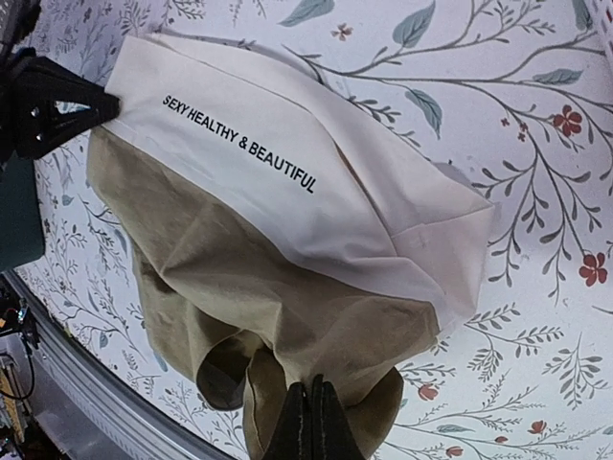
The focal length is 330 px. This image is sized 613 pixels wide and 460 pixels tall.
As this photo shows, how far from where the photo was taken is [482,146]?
0.452 ft

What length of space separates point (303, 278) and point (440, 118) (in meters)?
0.10

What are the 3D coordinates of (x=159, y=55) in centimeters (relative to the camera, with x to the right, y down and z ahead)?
(-10.6, -12.3, 19.5)

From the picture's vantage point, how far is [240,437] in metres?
0.23

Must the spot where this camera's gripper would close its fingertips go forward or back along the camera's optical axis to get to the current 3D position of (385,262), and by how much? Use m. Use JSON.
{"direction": "forward", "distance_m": 0.060}

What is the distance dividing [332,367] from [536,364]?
130mm

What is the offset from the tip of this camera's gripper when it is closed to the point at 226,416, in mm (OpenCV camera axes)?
(-69, 104, 142)

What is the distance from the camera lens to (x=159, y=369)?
25.9 cm

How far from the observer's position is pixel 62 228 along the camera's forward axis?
0.29m

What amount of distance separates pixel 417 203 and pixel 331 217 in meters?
0.04

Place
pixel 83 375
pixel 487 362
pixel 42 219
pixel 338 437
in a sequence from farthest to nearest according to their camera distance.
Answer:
1. pixel 83 375
2. pixel 42 219
3. pixel 487 362
4. pixel 338 437

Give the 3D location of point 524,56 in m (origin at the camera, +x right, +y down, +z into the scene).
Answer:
(0.106, -0.084, 0.120)

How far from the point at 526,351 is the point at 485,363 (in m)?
0.02

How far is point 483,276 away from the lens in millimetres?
147

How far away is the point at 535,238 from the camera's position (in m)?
0.13

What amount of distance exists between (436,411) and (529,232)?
11.8 centimetres

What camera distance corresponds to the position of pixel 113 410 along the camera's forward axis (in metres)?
0.33

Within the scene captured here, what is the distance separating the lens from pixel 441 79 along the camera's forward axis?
139 mm

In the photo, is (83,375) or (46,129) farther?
(83,375)

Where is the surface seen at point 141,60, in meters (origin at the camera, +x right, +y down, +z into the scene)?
(-0.123, -0.123, 0.198)

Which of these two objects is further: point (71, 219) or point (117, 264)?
point (71, 219)

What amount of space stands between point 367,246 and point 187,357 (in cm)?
16.1

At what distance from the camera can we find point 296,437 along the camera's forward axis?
0.210 feet

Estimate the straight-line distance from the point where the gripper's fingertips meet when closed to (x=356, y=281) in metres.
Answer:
0.07

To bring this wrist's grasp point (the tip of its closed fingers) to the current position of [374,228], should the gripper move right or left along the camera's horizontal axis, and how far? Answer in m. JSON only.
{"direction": "right", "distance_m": 0.030}

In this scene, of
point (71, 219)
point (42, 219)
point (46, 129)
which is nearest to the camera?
point (46, 129)

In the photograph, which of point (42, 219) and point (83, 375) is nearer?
point (42, 219)
